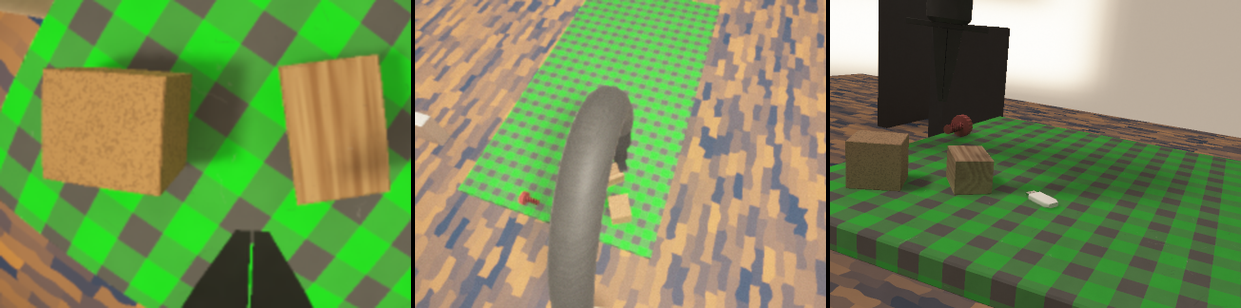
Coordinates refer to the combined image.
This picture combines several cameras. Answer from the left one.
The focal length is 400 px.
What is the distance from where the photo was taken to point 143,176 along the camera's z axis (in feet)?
0.586

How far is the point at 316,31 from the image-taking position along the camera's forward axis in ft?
0.675

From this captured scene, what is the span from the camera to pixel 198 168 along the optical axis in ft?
0.769

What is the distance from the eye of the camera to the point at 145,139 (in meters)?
0.174

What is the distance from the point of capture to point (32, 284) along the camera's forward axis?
3.713 feet

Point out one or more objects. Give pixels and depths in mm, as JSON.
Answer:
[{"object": "block", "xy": [335, 127], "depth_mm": 173}, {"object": "box", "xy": [114, 127], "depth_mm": 176}]

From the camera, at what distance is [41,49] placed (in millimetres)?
235

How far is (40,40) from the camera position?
23.4cm
